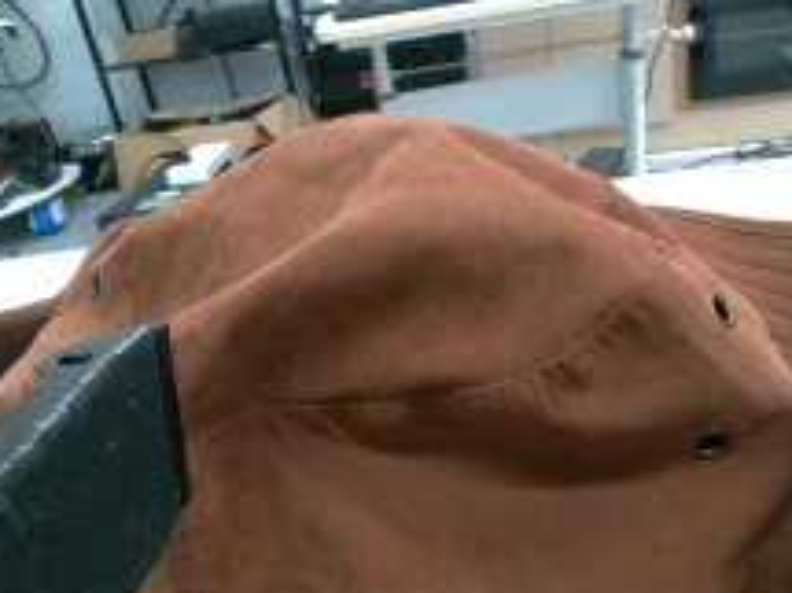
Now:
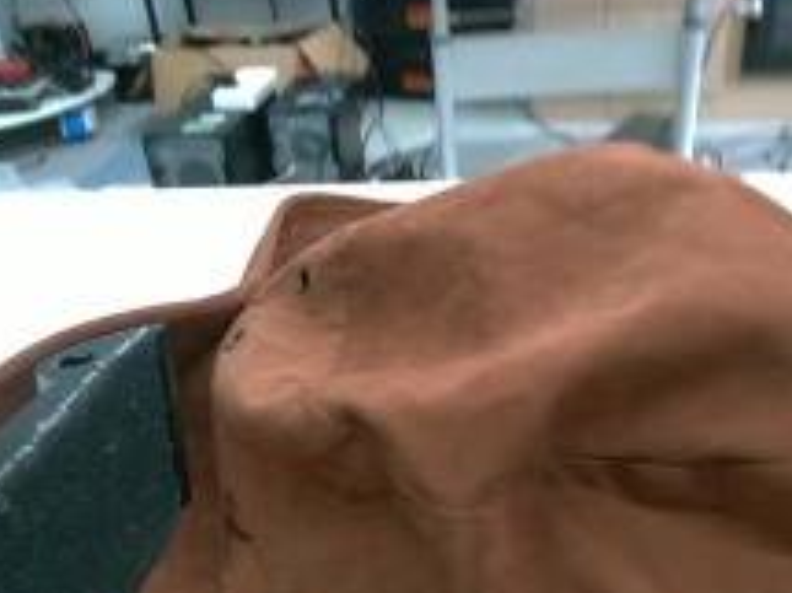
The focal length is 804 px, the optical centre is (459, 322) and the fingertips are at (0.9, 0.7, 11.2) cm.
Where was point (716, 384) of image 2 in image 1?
[414, 310]
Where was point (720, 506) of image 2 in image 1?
[459, 444]
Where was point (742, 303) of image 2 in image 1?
[417, 222]
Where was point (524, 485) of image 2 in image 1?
[243, 438]
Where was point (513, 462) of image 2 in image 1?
[214, 410]
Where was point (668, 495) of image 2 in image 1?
[405, 437]
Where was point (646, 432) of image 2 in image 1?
[352, 368]
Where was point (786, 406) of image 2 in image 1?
[485, 325]
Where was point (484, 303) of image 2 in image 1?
[229, 274]
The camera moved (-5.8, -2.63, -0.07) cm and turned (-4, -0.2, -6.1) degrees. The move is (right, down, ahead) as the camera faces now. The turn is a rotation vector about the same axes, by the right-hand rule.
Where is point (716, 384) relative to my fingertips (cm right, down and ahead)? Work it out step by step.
Same point in image 1: (414, 310)
Lens distortion: small
Without the rotation = (414, 310) rotated by (4, 0.2, 6.1) degrees = (421, 249)
Parallax in x = 421 - 716 = -295 px
Pixels from centre = 421 - 459 = -38 px
Depth = (focal length · move right - pixels from centre · move ahead) / parallax = (804 · (-5.8) - (-38) · (-0.07)) / (-295) = (-4663.2 - 2.66) / (-295) = -4665.86 / (-295) = 15.8 cm
Right of the camera = (x - centre x) · depth / focal length = (716 - 459) · 15.8 / 804 = 5.1 cm
Down from the camera = (y - centre y) · depth / focal length = (384 - 322) · 15.8 / 804 = 1.2 cm
Offset = (right, down, depth) - fingertips = (5.1, 1.2, 15.8) - (0.9, 0.7, 11.2) = (4.2, 0.5, 4.6) cm
Would the fingertips close on that exact spot? no
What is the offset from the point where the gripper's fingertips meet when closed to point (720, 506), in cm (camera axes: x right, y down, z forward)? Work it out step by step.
Same point in image 1: (459, 444)
Lens distortion: small
Without the rotation = (459, 444) rotated by (4, 0.2, 6.1) degrees = (452, 387)
Parallax in x = 452 - 720 = -268 px
Pixels from centre = 452 - 459 = -7 px
Depth = (focal length · move right - pixels from centre · move ahead) / parallax = (804 · (-5.8) - (-7) · (-0.07)) / (-268) = (-4663.2 - 0.49) / (-268) = -4663.69 / (-268) = 17.4 cm
Right of the camera = (x - centre x) · depth / focal length = (720 - 459) · 17.4 / 804 = 5.6 cm
Down from the camera = (y - centre y) · depth / focal length = (506 - 322) · 17.4 / 804 = 4.0 cm
Offset = (right, down, depth) - fingertips = (5.6, 4.0, 17.4) - (0.9, 0.7, 11.2) = (4.7, 3.3, 6.2) cm
Would the fingertips close on that exact spot? no
